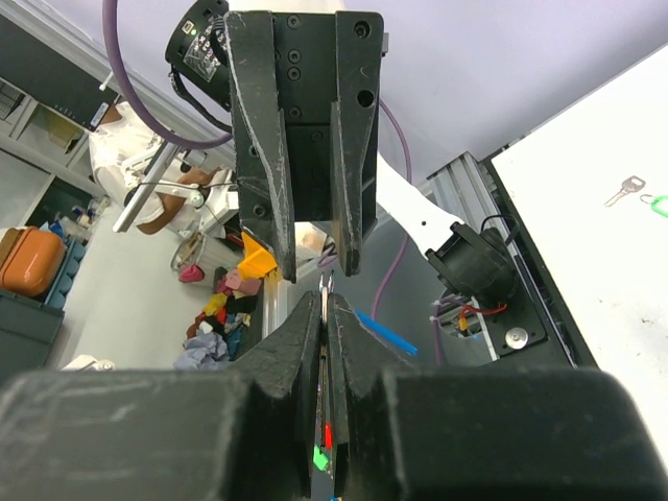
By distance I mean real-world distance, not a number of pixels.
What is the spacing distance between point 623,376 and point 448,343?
0.23 m

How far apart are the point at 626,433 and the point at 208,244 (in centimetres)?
279.7

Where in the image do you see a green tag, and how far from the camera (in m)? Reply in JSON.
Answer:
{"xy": [659, 204], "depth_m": 0.504}

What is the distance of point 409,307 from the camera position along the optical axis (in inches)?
27.73

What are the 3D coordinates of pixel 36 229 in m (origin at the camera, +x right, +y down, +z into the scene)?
(-1.564, -0.106, 2.148)

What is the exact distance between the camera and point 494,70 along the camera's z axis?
65.5cm

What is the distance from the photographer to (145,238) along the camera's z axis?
2.72 m

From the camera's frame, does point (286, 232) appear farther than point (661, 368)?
No

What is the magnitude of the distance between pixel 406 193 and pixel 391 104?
227 mm

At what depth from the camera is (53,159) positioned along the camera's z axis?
2.60 metres

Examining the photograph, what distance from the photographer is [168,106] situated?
64.2cm

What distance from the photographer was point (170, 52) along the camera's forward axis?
26.2 cm

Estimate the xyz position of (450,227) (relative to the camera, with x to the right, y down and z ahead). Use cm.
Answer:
(14.8, -2.8, 51.3)

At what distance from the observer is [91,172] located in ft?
8.91

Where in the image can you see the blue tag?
(384,332)

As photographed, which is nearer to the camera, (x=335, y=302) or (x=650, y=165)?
(x=335, y=302)

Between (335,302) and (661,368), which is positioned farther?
(661,368)

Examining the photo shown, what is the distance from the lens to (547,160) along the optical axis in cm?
64.9

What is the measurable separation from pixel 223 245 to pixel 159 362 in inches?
33.06

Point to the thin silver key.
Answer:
(326, 284)
